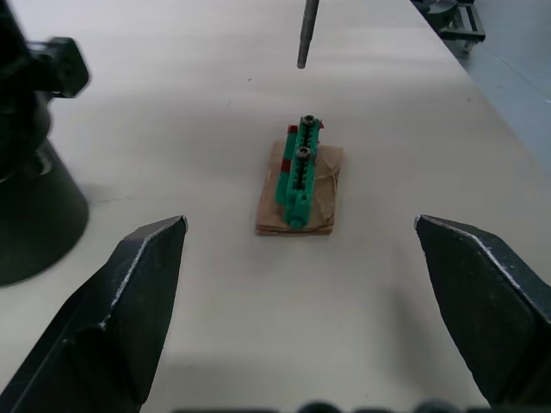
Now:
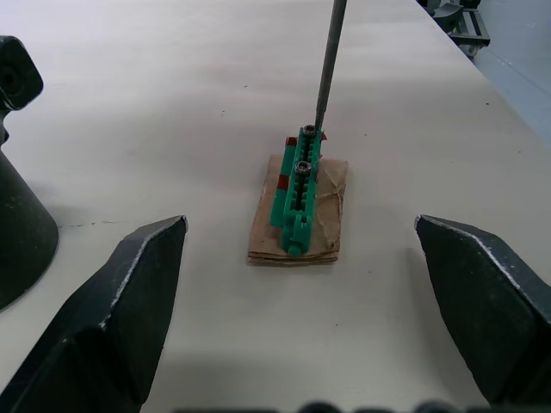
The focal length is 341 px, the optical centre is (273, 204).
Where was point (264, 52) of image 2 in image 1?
[266, 47]
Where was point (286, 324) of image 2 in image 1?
[288, 283]
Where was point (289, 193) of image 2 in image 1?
[291, 175]
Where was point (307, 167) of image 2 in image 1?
[307, 152]
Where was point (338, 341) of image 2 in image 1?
[332, 296]
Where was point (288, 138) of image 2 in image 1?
[290, 127]
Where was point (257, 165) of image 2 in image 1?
[262, 151]
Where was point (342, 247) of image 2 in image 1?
[336, 221]
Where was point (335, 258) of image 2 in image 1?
[330, 230]
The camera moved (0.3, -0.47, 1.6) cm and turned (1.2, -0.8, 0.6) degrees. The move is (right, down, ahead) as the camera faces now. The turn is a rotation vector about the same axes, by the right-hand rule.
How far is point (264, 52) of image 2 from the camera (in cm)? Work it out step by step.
In image 1: (266, 47)
Lens distortion: small
Without the rotation = (266, 47) rotated by (-1.2, 0.8, -0.6) degrees = (269, 56)
Disparity in x = 269 - 264 = 5 px, too small to triangulate
Estimated depth ≈ 19.6 cm
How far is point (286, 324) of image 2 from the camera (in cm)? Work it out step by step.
In image 1: (288, 283)
Lens distortion: small
Without the rotation = (288, 283) rotated by (-1.2, 0.8, -0.6) degrees = (294, 290)
Disparity in y = 290 - 324 = -34 px
Pixels from centre = 290 - 204 = 86 px
Depth = (focal length × move down - pixels from centre × move ahead) / disparity = (341 × (-0.47) - 86 × 1.6) / (-34) = (-160.27 - 137.6) / (-34) = -297.87 / (-34) = 8.8 cm
